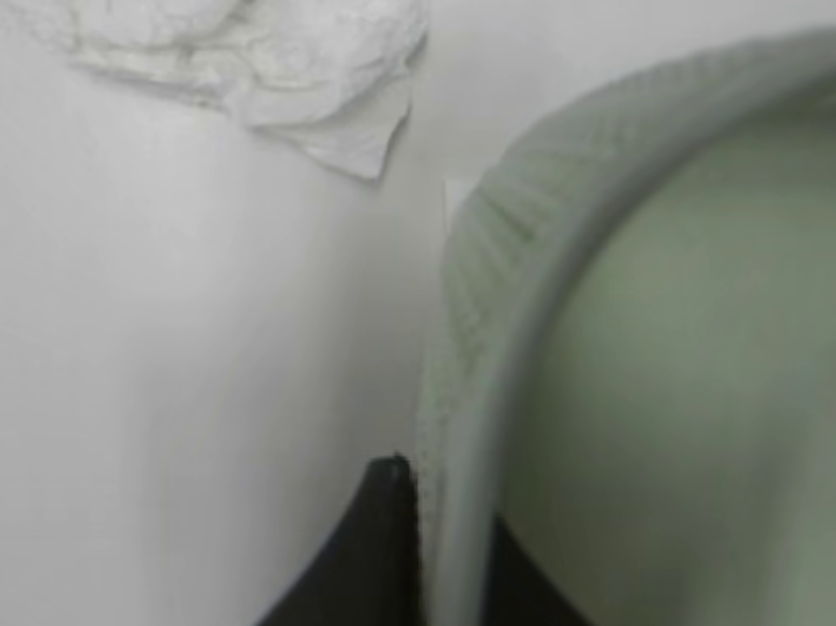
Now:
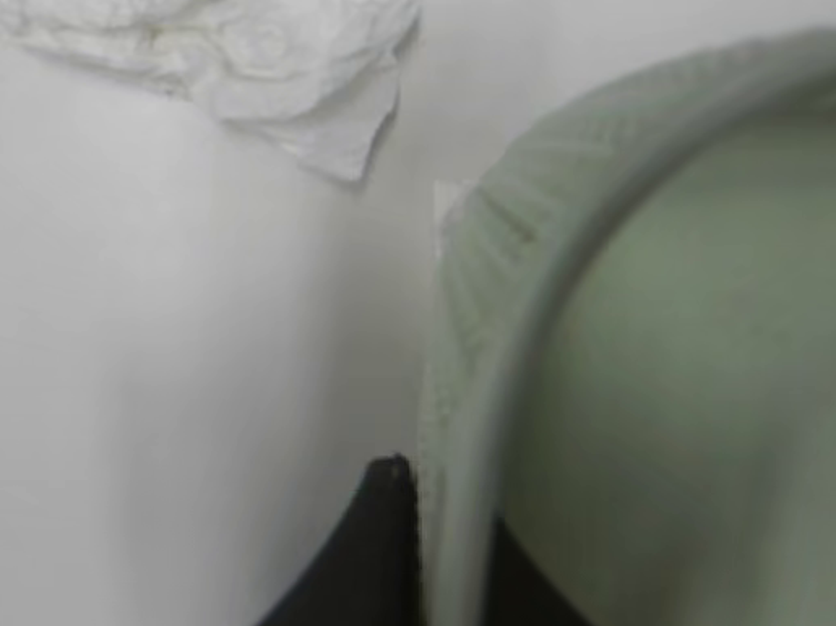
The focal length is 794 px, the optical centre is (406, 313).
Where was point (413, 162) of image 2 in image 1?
[424, 162]
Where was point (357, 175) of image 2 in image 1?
[375, 174]
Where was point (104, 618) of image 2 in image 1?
[148, 585]
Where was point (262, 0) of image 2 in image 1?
[287, 19]
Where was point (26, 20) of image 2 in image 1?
[79, 41]
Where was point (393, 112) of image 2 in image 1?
[407, 116]
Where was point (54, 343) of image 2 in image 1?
[102, 331]
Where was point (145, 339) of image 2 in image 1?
[183, 327]
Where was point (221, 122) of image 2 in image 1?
[250, 128]
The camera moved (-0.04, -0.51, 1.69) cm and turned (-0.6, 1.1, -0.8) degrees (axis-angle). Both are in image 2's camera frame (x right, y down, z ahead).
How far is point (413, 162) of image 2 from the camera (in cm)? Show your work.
Match in image 1: (424, 162)
Lens distortion: small
Corrected for the turn = (424, 162) rotated by (0.6, -1.1, 0.8) degrees = (411, 154)
Shift in y = 154 - 162 = -8 px, too small to triangulate
Estimated depth ≈ 17.7 cm
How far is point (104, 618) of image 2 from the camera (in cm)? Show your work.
Match in image 1: (148, 585)
Lens distortion: small
Corrected for the turn = (148, 585) rotated by (0.6, -1.1, 0.8) degrees = (128, 574)
Shift in y = 574 - 618 = -44 px
Pixels from centre = 574 - 313 = 261 px
Depth = (focal length · move down - pixels from centre · move ahead) / shift = (794 · (-0.51) - 261 · 1.69) / (-44) = (-404.94 - 441.09) / (-44) = -846.03 / (-44) = 19.2 cm
